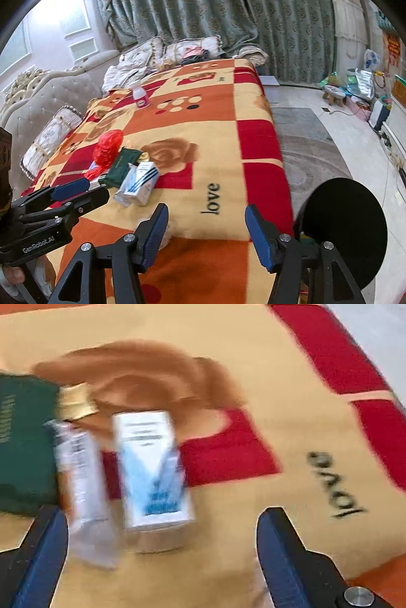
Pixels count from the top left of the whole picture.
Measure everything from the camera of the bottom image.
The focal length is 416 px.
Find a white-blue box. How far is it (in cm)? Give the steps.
Position in the image: (154, 480)
Opposite edges: (120, 485), (184, 477)
Apparent span = sqrt((184 - 120)**2 + (485 - 477)**2) = 64 px
Real span ~ 3.2 cm
Distance from the camera = focal length * real span / apparent span = 416 * 3.2 / 64 = 20.8 cm
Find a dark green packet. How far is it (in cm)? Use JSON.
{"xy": [19, 443], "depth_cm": 21.1}
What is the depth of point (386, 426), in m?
0.284
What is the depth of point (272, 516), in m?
0.111
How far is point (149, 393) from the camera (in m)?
0.277
